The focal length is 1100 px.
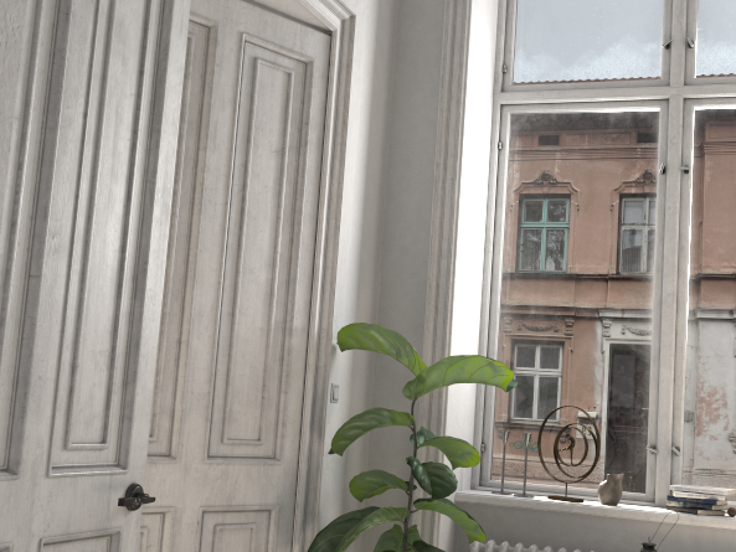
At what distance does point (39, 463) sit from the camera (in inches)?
112

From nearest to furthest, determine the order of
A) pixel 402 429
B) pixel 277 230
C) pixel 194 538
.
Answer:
pixel 194 538 < pixel 277 230 < pixel 402 429

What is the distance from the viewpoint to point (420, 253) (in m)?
5.02

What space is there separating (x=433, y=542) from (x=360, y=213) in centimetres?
147

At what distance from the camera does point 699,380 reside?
16.4ft

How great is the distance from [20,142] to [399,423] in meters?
2.14

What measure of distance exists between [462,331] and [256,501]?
1383 mm

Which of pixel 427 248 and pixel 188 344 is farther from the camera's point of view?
pixel 427 248

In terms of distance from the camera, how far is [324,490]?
454 cm

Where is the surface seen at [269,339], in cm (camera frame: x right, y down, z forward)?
(-38, 24, 425)

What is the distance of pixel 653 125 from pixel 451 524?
82.6 inches

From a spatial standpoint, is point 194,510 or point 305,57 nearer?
point 194,510

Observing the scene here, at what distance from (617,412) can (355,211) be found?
1551 mm

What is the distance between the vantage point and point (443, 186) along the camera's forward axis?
501 centimetres

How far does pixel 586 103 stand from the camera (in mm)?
5339

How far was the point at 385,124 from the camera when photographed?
5.11 metres

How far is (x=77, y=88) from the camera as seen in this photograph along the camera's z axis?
2962 millimetres

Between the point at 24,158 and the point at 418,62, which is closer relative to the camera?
the point at 24,158

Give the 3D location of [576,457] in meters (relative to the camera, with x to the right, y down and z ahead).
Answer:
(0.97, 0.85, 5.15)

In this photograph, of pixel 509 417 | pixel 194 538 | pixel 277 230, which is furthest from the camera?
pixel 509 417

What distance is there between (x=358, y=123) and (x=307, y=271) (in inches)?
31.1

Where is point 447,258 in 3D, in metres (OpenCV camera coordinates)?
(0.36, -0.08, 4.96)

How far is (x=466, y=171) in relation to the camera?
16.6 feet
